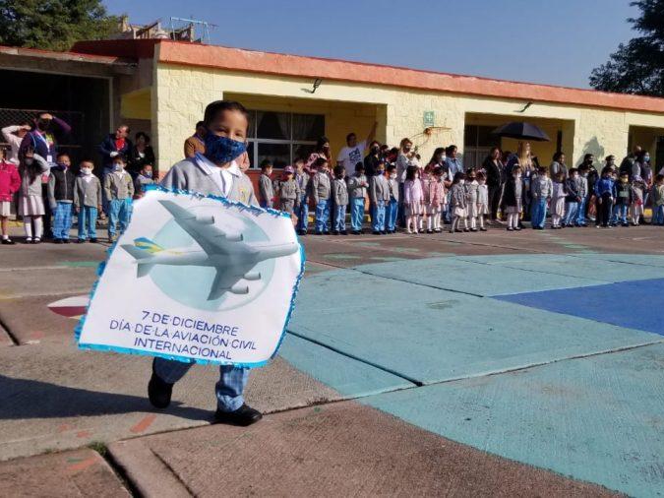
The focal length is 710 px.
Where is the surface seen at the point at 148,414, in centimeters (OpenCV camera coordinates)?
(-98, 88, 376)

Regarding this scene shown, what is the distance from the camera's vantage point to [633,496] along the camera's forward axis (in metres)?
3.00

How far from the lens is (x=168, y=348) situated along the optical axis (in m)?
3.44

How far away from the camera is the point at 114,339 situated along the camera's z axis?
3325 mm

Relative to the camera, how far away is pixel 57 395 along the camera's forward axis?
4050 mm

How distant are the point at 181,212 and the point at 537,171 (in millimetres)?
14767

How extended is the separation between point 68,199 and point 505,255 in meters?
7.17

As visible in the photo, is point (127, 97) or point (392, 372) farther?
point (127, 97)

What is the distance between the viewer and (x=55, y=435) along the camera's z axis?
3.45 m

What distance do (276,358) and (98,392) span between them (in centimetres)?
125

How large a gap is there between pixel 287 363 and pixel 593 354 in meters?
2.23

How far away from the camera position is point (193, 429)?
3.60 metres

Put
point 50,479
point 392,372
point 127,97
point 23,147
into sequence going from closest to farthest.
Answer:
point 50,479 → point 392,372 → point 23,147 → point 127,97

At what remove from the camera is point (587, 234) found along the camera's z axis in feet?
51.1

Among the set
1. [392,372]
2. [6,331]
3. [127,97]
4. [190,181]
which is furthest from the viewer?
[127,97]

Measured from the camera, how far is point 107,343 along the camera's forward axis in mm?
3300

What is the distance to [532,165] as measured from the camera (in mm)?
18066

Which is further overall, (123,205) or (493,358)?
(123,205)

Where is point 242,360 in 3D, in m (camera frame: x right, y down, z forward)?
(-0.45, 0.56, 3.53)

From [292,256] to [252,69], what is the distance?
12049mm

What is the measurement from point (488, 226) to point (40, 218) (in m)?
10.3

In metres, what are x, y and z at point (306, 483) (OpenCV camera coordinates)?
(-0.11, 1.01, 3.04)

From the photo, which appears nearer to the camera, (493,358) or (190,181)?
(190,181)
